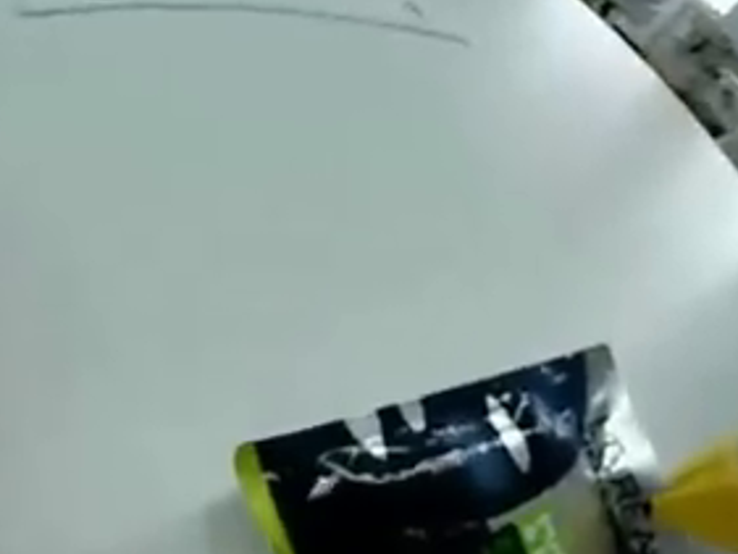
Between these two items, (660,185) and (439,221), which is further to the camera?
(660,185)

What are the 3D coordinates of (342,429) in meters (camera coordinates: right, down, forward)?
(-0.007, 0.038, 0.135)

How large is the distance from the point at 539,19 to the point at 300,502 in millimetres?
555

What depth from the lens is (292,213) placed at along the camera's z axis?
0.197 metres

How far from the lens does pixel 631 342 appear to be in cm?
24.3

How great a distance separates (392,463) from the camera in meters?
0.136

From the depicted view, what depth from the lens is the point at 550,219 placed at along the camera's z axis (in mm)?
269

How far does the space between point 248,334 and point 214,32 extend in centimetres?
17.6

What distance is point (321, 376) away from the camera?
0.162m

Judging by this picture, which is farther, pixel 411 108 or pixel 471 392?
pixel 411 108

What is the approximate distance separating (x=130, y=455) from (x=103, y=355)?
0.097 feet

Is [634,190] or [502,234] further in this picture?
[634,190]

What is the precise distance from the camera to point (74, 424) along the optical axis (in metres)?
0.124

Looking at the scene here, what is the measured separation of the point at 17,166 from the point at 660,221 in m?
0.364

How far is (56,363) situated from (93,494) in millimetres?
38

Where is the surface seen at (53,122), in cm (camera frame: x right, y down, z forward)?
(-11.6, -6.5, 18.1)

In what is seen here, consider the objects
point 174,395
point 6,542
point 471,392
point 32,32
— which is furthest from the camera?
point 32,32

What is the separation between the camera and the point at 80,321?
14.1 centimetres

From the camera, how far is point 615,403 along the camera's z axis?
193mm

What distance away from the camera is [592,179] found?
0.323 meters

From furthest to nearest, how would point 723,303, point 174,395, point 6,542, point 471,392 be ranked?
point 723,303
point 471,392
point 174,395
point 6,542

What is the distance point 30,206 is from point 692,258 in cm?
37.6

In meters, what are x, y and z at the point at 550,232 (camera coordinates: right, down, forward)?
(0.087, -0.024, 0.262)
